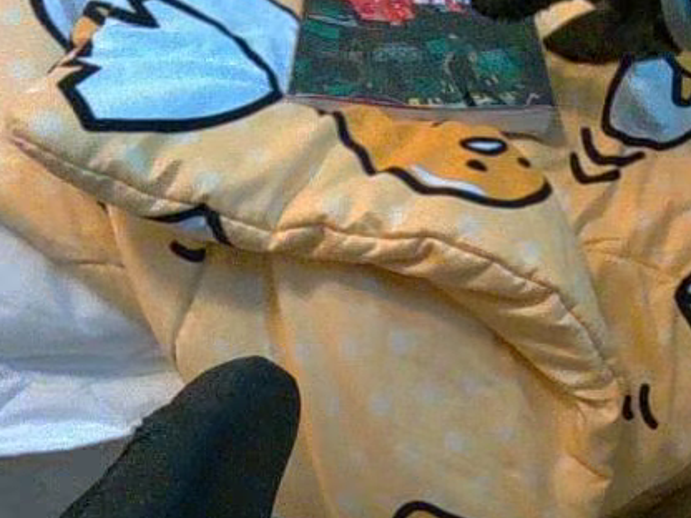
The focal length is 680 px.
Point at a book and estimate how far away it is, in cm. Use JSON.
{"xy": [396, 40], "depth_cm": 39.4}
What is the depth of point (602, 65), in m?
0.393
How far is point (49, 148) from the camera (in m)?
0.254
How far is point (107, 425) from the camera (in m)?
0.377
